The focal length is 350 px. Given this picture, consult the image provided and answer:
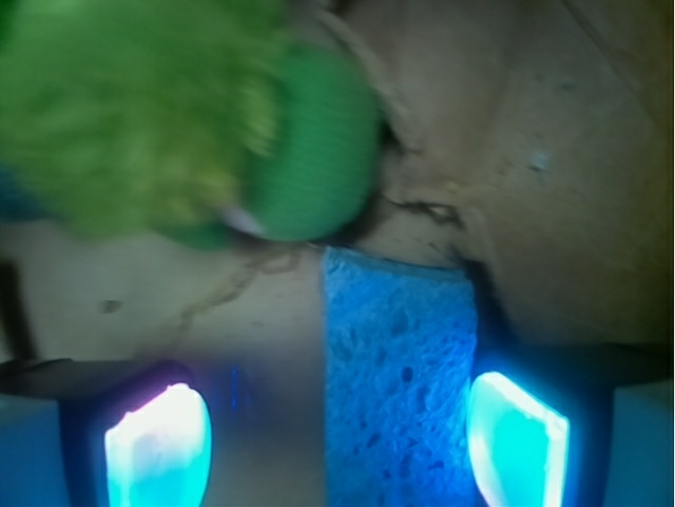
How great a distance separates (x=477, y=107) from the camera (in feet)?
0.291

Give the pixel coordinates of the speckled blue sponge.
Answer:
(397,369)
